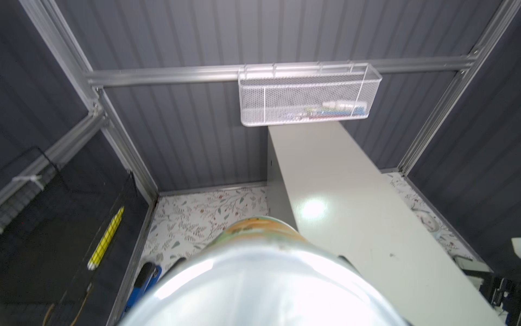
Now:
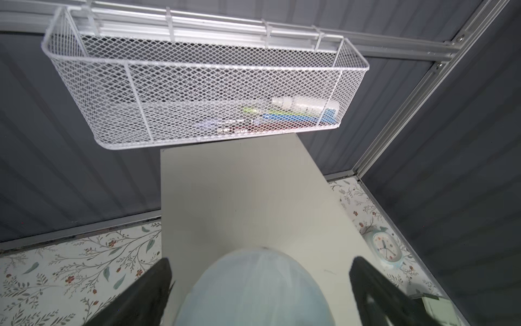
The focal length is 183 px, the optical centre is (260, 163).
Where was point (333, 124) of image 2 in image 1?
[363, 115]
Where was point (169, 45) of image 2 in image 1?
[272, 80]
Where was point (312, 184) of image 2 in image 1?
[345, 141]
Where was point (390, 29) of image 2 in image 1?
[406, 54]
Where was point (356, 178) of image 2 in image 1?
[400, 173]
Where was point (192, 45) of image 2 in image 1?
[282, 79]
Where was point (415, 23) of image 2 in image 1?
[427, 47]
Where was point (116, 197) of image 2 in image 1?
[224, 169]
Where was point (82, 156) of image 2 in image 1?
[217, 140]
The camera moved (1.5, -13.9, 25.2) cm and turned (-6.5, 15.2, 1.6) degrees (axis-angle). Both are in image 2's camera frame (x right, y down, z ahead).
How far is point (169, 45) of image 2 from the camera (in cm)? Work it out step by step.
Same point in image 1: (272, 80)
Lens distortion: small, but non-square pixels can throw off triangulation
Depth: about 26.1 cm
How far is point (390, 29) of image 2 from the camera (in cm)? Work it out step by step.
Same point in image 1: (406, 54)
Lens distortion: small, but non-square pixels can throw off triangulation
Depth: about 38.9 cm
